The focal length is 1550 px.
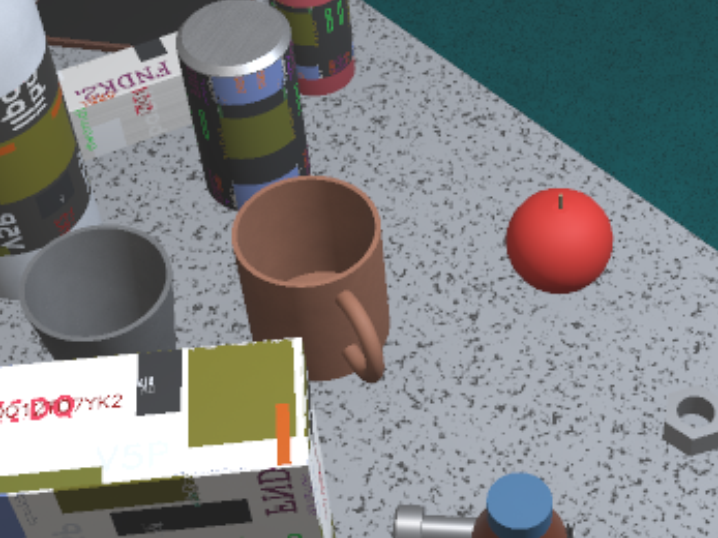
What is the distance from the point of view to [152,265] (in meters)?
0.853

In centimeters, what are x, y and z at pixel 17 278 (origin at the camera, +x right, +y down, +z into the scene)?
(-19.9, 0.6, 92.3)

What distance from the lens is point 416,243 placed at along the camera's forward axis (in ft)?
3.097

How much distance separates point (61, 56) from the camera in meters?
1.076

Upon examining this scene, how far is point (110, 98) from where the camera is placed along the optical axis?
981mm

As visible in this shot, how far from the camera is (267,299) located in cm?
83.5

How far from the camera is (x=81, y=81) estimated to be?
99.2 cm

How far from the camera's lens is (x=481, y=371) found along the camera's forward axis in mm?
878

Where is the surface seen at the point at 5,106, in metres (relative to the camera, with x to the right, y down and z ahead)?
(-0.184, -0.085, 0.829)

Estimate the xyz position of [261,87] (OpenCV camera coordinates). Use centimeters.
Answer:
(-5.5, -10.3, 88.9)

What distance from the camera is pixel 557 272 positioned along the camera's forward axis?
874 millimetres

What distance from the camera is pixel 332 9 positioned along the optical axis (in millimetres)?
985
